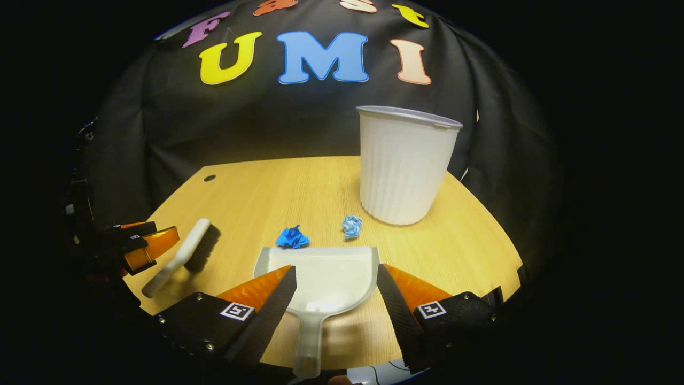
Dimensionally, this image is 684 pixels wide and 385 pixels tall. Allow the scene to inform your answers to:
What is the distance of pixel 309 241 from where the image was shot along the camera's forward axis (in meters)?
0.308

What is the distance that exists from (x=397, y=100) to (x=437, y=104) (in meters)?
0.200

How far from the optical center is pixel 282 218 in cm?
37.4

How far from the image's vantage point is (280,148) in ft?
2.058

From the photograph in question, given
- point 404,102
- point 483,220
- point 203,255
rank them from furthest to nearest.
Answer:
point 404,102 → point 483,220 → point 203,255

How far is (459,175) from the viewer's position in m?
0.832

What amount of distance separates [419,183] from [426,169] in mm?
33

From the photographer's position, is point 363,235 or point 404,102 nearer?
point 363,235

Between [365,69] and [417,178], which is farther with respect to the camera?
[365,69]

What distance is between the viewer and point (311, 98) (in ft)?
1.664

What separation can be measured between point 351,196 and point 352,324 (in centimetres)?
35.4

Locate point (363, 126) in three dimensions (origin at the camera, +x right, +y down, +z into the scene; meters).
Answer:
(0.038, -0.147, 0.293)

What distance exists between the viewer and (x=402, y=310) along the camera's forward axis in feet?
0.247

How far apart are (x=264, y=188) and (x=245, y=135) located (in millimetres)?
292

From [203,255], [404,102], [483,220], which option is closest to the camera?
[203,255]

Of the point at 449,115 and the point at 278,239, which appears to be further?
the point at 449,115

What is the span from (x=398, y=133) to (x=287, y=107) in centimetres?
47.0

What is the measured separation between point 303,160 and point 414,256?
1.877 ft

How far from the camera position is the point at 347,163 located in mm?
655

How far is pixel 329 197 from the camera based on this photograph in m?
0.457

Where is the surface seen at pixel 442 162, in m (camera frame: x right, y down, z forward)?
(0.183, -0.071, 0.272)

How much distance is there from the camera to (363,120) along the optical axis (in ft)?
0.934

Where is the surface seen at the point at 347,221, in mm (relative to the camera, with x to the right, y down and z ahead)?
(8, 55, 339)
